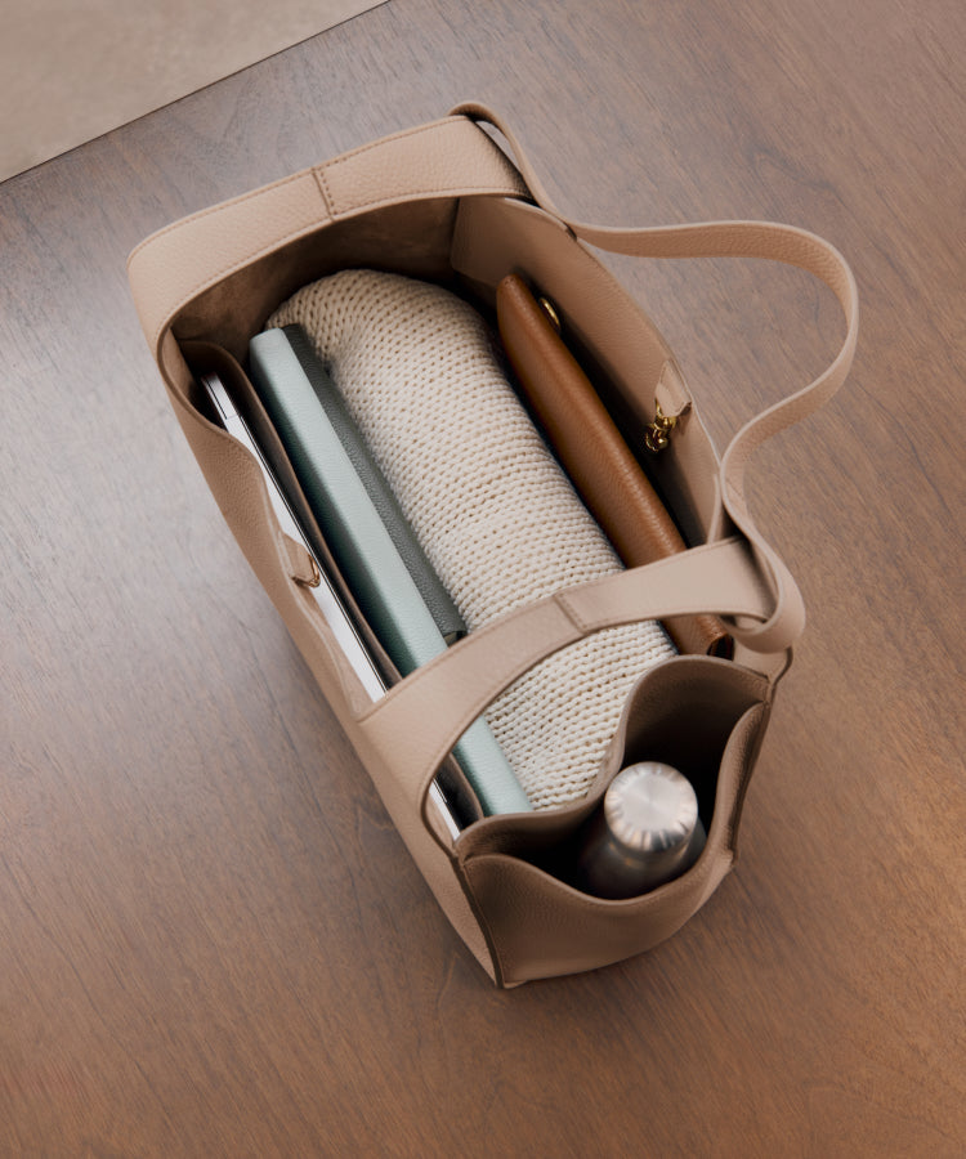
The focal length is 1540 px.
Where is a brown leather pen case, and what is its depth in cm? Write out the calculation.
Location: (594, 452)
Edges: (501, 282), (710, 653)
Size in the image = sqrt((710 - 501)**2 + (653 - 282)**2) = 426 px
Real size ~ 20.0 cm
Distance from the camera = focal length * real size / size in the image = 1540 * 20.0 / 426 = 72.3 cm
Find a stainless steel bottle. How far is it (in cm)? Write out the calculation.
Location: (642, 832)
Edges: (596, 895), (681, 775)
Size in the image = sqrt((681 - 596)**2 + (895 - 775)**2) = 147 px
Real size ~ 6.1 cm
Distance from the camera = focal length * real size / size in the image = 1540 * 6.1 / 147 = 63.9 cm
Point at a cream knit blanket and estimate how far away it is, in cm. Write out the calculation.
Location: (481, 502)
Edges: (361, 271), (604, 750)
Size in the image = sqrt((604 - 361)**2 + (750 - 271)**2) = 537 px
Real size ~ 25.1 cm
Distance from the camera = focal length * real size / size in the image = 1540 * 25.1 / 537 = 72.0 cm
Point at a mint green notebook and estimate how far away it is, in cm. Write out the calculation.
Location: (369, 550)
Edges: (256, 338), (504, 809)
Size in the image = sqrt((504 - 256)**2 + (809 - 338)**2) = 532 px
Real size ~ 24.3 cm
Distance from the camera = focal length * real size / size in the image = 1540 * 24.3 / 532 = 70.3 cm
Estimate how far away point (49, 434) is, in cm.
83.7
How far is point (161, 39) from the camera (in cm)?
89.5
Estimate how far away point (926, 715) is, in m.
0.79
